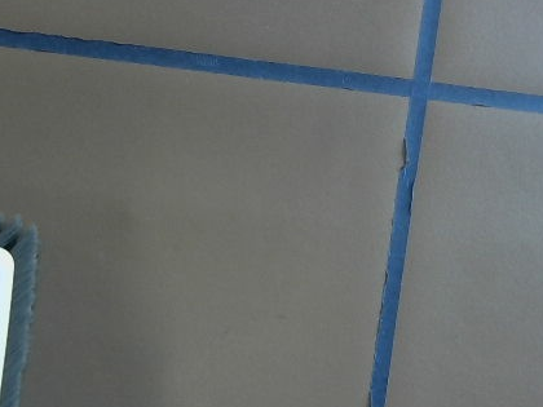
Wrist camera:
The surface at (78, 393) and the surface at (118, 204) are 11 cm apart.
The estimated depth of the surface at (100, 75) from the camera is 32 cm.
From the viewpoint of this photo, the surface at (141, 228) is 33 cm away.
